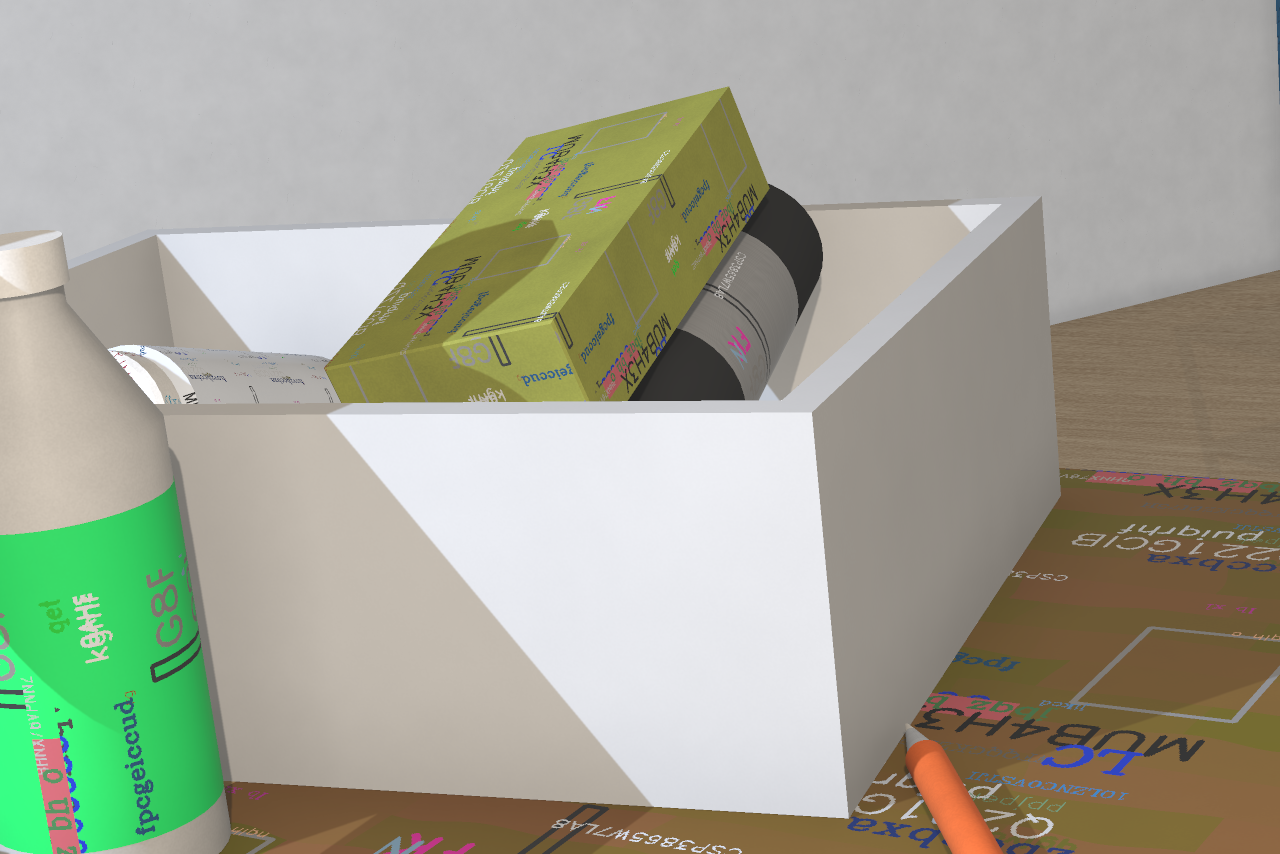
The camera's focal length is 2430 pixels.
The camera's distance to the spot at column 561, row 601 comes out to 27.7 in.
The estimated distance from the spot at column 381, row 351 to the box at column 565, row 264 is 2.6 in.
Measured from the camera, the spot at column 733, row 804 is 27.6 in away.
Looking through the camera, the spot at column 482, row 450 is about 27.5 in away.
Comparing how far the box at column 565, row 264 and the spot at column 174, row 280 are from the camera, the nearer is the box at column 565, row 264.
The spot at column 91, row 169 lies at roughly 126.2 in from the camera.
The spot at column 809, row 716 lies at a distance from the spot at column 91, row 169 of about 105.1 in.
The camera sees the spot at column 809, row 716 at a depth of 26.9 in.
